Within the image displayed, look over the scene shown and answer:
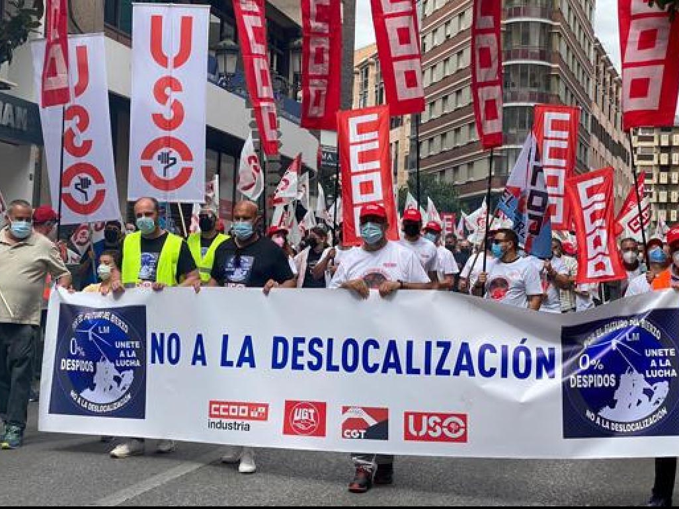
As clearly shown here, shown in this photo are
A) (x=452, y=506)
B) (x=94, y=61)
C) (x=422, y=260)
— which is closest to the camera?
(x=452, y=506)

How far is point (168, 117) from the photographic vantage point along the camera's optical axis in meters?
11.8

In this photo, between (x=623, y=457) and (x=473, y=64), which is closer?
(x=623, y=457)

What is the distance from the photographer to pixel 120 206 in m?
26.6

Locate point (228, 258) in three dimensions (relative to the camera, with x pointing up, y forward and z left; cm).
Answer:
(-3, 796, 80)

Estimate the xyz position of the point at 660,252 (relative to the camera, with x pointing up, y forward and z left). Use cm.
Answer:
(2, 1160, -334)

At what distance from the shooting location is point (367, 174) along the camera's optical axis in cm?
1251

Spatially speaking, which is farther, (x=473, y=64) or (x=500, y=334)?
(x=473, y=64)

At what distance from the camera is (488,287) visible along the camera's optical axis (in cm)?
978

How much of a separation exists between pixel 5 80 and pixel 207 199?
426 centimetres

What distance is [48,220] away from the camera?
34.8 ft

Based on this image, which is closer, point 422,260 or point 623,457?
point 623,457

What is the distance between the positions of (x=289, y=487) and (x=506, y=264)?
3685mm

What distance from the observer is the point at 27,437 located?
28.6ft

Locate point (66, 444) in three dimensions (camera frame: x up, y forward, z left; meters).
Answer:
(-1.43, 8.32, 2.05)

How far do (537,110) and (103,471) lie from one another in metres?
10.5

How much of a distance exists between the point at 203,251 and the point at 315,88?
4.35m

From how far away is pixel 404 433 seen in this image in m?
7.03

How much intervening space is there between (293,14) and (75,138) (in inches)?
1015

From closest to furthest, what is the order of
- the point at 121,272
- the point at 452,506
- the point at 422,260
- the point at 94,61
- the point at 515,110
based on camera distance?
the point at 452,506 → the point at 121,272 → the point at 422,260 → the point at 94,61 → the point at 515,110

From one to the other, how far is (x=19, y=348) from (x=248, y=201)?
6.88 ft

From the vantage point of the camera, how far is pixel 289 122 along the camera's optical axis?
34762mm

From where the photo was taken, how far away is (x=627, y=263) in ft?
51.4
